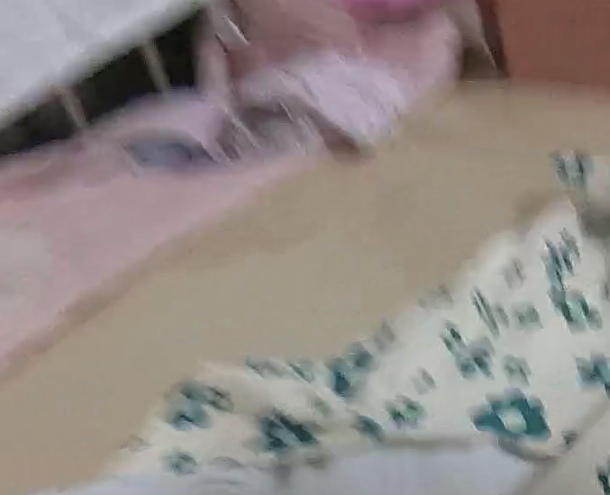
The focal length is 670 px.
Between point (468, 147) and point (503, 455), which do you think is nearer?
point (503, 455)

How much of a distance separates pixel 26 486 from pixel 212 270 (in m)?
0.225

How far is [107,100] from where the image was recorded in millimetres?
894

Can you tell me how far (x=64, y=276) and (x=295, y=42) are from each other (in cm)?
49.6

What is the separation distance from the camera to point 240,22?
0.900 m

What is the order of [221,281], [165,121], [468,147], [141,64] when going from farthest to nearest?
[141,64] > [165,121] > [468,147] > [221,281]

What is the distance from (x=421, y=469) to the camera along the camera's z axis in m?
0.271

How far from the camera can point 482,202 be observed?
1.701 ft

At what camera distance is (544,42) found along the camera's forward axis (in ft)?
2.356

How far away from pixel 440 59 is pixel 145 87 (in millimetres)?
403

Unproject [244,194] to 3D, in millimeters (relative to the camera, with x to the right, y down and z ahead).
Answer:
(-54, -49, 621)

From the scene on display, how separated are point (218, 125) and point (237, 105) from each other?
32 mm

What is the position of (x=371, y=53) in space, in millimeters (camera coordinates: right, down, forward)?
(89, -265, 882)

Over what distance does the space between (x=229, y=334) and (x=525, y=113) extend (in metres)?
0.426

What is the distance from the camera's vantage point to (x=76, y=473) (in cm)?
34.2

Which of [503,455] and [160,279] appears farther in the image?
[160,279]

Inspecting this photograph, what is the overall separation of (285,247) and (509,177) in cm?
19.7

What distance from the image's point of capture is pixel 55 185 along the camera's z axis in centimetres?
72.3

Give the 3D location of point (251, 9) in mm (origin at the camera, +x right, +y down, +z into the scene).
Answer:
(-67, -330, 882)

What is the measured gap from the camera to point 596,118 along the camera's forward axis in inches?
25.15

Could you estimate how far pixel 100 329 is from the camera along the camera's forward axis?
1.574ft

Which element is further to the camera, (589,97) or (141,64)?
(141,64)

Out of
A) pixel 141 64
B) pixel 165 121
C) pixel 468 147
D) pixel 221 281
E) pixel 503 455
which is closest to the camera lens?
pixel 503 455
